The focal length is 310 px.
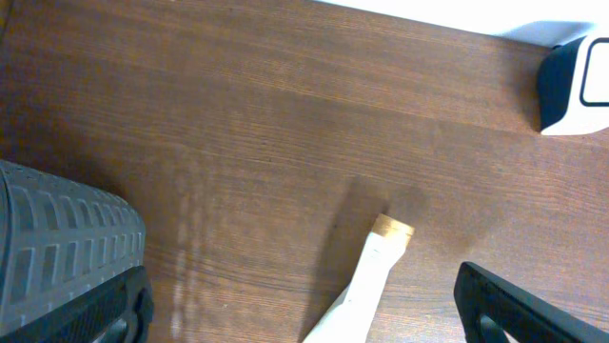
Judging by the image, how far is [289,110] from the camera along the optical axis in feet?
1.441

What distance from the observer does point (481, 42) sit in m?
0.477

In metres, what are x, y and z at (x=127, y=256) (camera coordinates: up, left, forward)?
(-0.094, 0.199, 0.341)

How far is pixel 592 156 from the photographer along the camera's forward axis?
46.9 centimetres

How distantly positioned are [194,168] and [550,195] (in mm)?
518

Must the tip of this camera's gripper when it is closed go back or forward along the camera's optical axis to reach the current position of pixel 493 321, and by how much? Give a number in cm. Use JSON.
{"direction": "back", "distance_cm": 1.8}

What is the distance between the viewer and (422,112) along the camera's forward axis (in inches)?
17.91

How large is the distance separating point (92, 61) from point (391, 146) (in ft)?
1.431

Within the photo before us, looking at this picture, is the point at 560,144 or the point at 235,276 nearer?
the point at 235,276

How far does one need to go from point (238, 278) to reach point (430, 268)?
263 mm

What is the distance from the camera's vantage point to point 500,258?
437 mm

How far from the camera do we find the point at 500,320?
0.074m

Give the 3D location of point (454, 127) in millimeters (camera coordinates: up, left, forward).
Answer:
(67, -220, 456)

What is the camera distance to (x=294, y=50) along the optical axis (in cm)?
45.1

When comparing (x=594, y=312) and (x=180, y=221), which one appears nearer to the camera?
(x=180, y=221)

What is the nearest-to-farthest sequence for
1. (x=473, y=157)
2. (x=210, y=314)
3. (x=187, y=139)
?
(x=210, y=314) < (x=187, y=139) < (x=473, y=157)

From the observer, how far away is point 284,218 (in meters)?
0.419

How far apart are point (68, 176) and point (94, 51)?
17.7cm

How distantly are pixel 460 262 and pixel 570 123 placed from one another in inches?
9.78

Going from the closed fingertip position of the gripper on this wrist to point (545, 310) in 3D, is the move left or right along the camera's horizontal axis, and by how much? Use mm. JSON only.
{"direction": "right", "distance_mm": 54}

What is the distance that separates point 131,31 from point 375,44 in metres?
0.353

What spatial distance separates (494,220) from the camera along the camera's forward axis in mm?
443

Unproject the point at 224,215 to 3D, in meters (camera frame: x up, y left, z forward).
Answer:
(-0.058, 0.109, 0.413)

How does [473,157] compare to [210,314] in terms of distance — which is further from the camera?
[473,157]

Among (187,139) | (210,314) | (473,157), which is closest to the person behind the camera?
(210,314)

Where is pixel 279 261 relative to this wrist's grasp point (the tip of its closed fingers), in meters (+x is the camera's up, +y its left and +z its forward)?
(-0.085, 0.034, 0.316)

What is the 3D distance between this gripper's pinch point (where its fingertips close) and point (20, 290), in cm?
19.6
